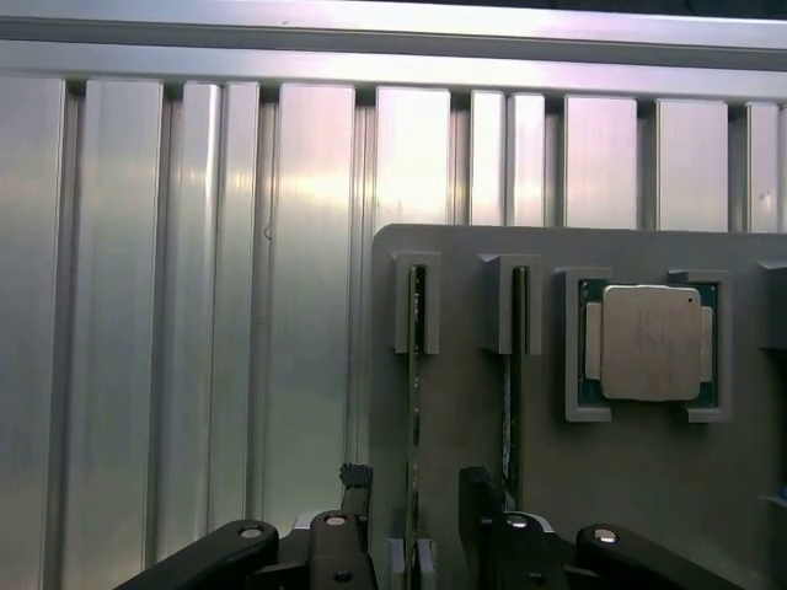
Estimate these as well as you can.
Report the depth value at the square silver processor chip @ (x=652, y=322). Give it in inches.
7.1 inches.
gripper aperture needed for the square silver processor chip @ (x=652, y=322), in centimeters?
3.8 centimeters.
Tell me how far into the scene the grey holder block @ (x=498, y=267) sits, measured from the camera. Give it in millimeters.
172 millimeters.
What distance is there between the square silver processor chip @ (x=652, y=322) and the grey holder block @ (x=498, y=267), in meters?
0.063 meters.
